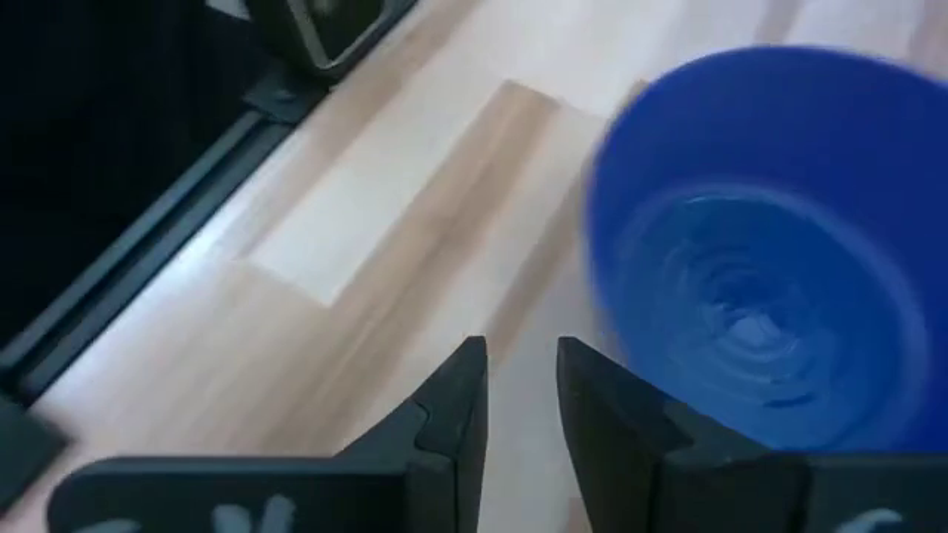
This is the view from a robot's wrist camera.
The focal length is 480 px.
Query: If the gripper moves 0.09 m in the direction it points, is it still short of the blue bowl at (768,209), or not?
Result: no
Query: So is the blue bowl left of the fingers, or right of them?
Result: right
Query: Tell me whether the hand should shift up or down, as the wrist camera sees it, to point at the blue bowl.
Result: up
